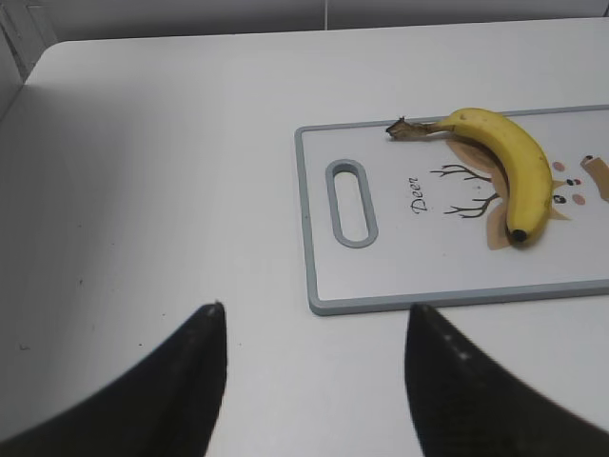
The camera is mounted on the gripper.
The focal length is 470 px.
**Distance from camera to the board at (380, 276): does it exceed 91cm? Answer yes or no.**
no

